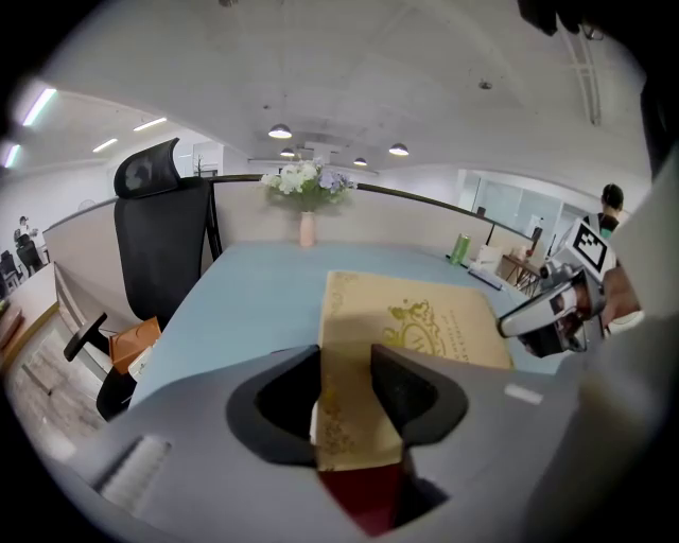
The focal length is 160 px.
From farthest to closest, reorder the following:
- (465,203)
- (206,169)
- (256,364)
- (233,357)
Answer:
(465,203) → (206,169) → (233,357) → (256,364)

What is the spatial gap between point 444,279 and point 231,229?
82.0 cm

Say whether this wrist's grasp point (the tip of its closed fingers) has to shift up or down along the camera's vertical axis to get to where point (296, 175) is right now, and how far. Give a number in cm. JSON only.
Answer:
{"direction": "up", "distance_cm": 32.7}

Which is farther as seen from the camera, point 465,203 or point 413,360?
point 465,203

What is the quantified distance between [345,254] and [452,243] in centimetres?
81.2

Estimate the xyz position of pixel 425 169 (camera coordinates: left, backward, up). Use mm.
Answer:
(-2766, -4330, 3207)

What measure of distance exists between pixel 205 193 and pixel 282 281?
355 mm

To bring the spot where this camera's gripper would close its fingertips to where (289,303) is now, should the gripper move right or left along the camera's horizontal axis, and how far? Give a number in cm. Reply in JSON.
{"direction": "left", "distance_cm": 11.4}

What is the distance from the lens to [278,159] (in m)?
5.486

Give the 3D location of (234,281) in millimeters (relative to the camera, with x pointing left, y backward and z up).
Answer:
(260, -348, -35)

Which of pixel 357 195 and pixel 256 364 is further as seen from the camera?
pixel 357 195

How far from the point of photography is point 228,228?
0.539 m

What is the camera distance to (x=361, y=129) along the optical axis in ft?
14.029

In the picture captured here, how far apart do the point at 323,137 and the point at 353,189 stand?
250.40 inches

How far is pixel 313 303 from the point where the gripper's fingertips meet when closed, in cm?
22.3

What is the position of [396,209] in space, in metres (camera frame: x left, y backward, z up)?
(-0.263, -0.709, 0.277)

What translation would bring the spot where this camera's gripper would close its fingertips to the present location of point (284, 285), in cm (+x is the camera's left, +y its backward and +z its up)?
(14.1, -25.4, 1.0)

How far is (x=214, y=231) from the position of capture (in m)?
0.522

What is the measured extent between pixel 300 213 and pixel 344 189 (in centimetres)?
19.5

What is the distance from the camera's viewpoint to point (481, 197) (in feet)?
12.506

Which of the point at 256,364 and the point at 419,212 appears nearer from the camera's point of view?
the point at 256,364

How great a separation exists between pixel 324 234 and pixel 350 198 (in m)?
0.188

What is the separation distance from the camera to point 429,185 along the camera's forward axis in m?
4.387

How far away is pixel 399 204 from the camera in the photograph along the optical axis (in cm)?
70.0

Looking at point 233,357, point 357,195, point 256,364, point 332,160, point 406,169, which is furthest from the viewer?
point 332,160

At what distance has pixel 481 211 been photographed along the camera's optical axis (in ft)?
9.314

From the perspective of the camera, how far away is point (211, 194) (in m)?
0.461
